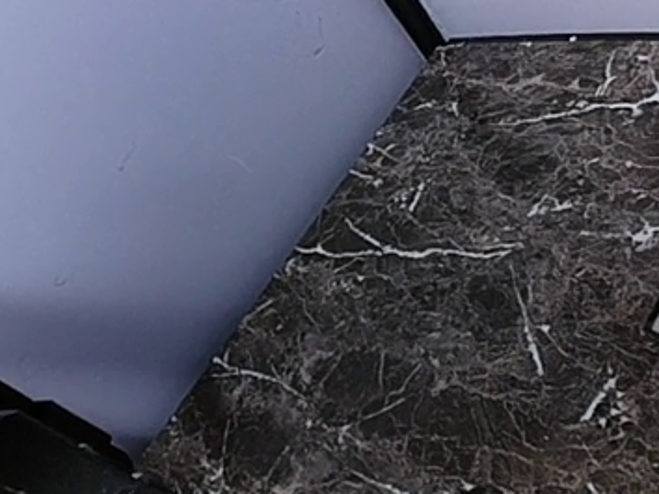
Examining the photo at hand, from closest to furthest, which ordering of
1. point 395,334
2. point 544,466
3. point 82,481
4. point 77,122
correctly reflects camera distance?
point 82,481 < point 544,466 < point 395,334 < point 77,122

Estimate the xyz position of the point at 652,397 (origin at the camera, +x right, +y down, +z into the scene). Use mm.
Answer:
(225, 108, 401)

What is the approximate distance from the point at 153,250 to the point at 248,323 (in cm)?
13.7

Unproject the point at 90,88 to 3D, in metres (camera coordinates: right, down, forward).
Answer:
(-0.254, -0.165, 0.629)

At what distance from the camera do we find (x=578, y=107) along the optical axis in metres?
0.612

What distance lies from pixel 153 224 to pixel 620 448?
530mm

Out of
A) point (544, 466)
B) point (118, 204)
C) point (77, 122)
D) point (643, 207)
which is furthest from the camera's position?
point (118, 204)

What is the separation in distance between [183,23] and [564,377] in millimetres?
539

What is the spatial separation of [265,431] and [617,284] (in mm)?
350

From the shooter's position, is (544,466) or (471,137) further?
(471,137)

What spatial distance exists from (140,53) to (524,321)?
48.0 centimetres

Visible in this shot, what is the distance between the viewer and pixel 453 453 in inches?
18.65

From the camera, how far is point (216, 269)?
0.764 m

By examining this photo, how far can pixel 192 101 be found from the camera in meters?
0.705

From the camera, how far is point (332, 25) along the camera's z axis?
0.803 meters

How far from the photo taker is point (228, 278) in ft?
2.545

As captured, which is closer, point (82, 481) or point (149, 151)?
point (82, 481)

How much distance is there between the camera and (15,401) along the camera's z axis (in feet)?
0.508

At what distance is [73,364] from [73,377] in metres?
0.016

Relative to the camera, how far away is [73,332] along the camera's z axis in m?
0.666

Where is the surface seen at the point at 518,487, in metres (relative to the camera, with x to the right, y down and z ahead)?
(0.135, 0.173, 0.424)

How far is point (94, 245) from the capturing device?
664 mm

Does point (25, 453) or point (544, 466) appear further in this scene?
point (544, 466)
